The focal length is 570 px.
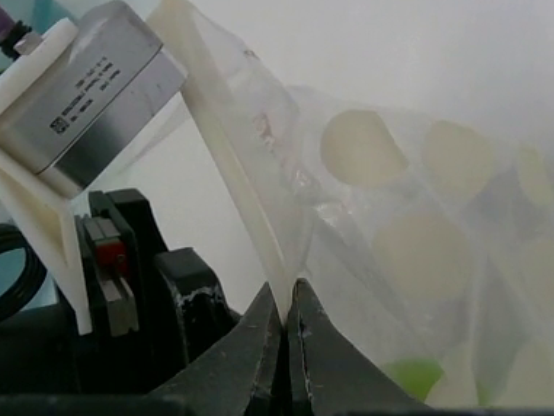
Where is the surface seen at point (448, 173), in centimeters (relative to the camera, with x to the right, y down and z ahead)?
(9.3, -1.8, 30.4)

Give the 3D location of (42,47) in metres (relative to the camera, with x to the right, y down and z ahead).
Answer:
(-0.053, -0.036, 0.130)

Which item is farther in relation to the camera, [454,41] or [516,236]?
[454,41]

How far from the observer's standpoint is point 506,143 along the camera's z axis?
29.2 centimetres

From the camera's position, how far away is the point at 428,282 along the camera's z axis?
0.957ft

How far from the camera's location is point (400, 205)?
31.3 centimetres

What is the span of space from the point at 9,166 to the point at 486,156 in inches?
9.30

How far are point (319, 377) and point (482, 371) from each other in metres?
0.209

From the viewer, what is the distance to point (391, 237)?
31.0 cm

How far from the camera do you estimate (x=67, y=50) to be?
13.3 cm

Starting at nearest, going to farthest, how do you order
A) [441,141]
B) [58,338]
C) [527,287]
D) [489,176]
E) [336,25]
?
[58,338], [527,287], [489,176], [441,141], [336,25]

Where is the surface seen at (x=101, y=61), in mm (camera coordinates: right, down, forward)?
(-41, -34, 134)

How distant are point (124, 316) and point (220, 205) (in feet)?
0.829

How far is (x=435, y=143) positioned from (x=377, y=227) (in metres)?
0.057

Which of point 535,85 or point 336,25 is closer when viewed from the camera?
point 535,85

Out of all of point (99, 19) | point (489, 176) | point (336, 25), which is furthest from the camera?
point (336, 25)

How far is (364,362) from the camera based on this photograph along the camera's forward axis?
3.57 inches

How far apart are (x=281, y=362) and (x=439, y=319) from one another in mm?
210

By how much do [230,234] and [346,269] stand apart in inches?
3.95

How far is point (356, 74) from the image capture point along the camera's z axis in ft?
1.193

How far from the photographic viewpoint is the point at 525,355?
25.7 cm

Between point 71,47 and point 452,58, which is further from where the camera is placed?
point 452,58

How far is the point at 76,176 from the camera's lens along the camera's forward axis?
0.466 feet
